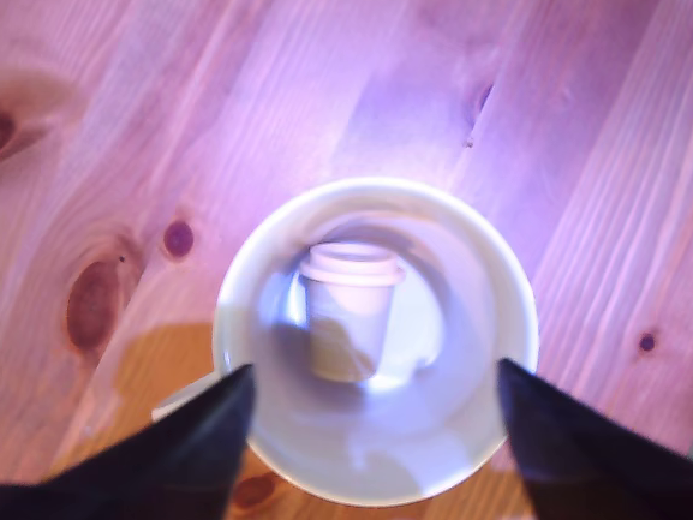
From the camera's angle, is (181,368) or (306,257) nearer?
(306,257)

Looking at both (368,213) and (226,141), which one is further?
(226,141)

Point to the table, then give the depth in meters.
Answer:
(144, 109), 0.218 meters

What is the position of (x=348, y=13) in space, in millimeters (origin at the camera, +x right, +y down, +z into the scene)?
(1, -100, 220)

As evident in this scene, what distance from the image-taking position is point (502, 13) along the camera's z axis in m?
0.22

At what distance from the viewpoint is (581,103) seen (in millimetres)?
221

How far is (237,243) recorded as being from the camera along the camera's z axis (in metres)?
0.22

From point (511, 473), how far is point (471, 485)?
1.6 centimetres

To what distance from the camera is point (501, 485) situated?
21.7 cm

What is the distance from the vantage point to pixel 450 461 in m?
0.15

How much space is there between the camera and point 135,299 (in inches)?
8.52

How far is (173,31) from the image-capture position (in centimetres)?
21.9

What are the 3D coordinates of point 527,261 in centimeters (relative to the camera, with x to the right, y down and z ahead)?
(7.3, 0.0, 21.9)

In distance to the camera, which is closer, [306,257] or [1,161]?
[306,257]

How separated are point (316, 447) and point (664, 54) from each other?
0.21 m

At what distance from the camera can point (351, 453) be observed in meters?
0.15

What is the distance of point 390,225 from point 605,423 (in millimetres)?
87

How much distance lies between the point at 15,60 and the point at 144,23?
0.05m
